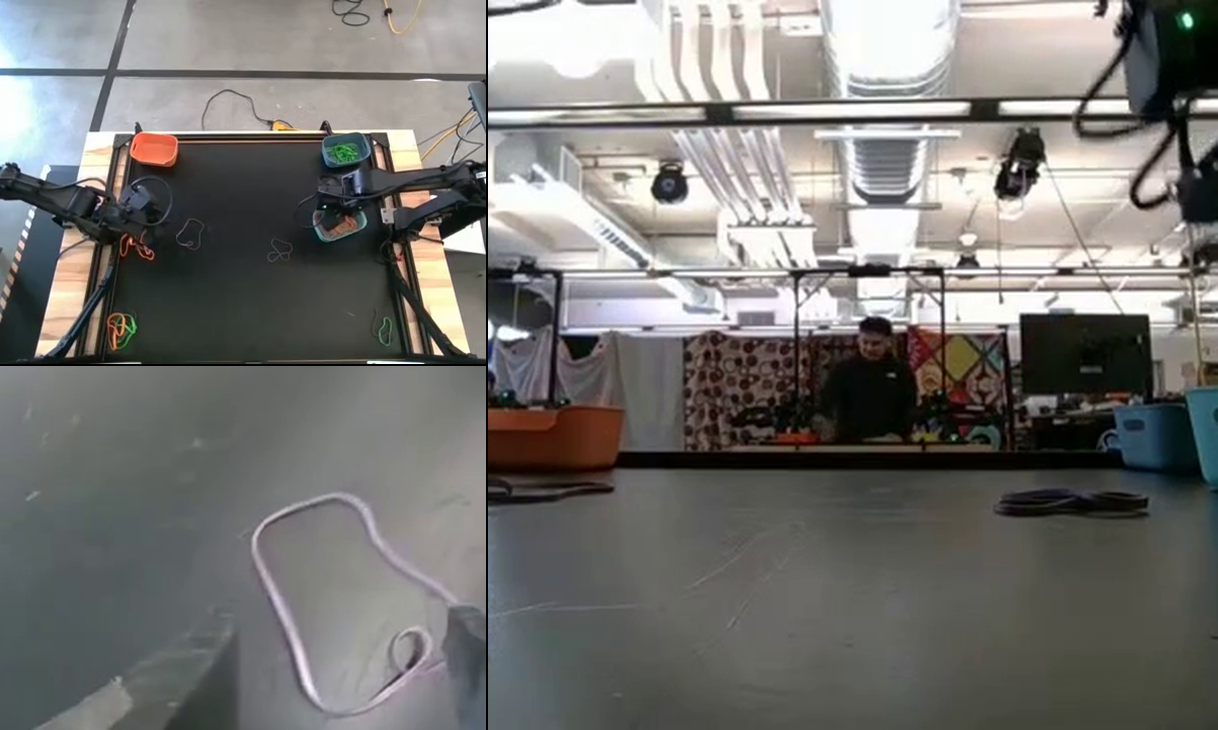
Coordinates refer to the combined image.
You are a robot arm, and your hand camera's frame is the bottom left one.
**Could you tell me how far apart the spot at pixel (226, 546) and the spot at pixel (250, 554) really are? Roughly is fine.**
11 millimeters.

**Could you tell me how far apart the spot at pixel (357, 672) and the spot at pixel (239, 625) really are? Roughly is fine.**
53 millimeters.

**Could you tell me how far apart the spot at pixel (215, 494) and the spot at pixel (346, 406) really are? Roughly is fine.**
77 millimeters.

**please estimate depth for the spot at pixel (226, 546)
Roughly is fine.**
256 millimeters.

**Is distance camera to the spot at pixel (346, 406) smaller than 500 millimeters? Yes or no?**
Yes.

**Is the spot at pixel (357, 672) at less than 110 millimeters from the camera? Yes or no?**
No.

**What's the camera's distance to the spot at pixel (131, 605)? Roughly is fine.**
247 millimeters.

